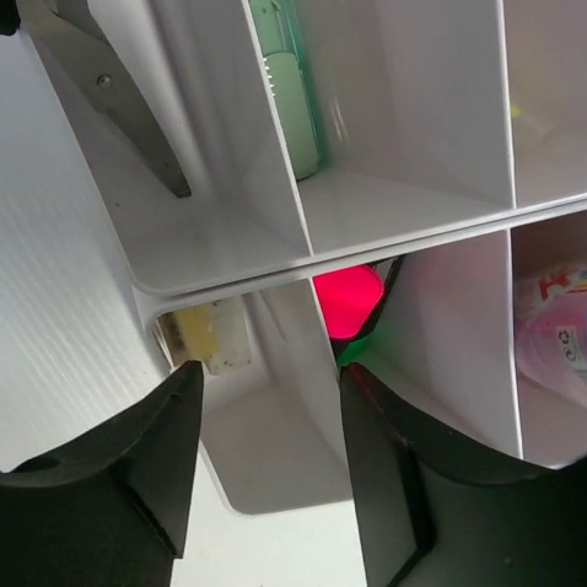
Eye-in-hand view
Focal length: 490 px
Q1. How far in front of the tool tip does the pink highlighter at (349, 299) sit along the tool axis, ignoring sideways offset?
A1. 1.6 cm

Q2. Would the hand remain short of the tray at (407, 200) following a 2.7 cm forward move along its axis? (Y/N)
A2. Y

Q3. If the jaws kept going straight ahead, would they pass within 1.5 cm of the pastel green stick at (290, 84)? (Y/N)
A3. N

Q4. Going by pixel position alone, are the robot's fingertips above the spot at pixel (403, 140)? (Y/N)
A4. N

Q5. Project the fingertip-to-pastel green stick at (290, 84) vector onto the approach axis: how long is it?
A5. 11.1 cm

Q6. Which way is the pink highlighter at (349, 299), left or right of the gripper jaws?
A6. right

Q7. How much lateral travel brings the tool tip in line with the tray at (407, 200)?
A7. right 4.2 cm

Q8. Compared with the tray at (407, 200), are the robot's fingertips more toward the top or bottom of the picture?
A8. bottom

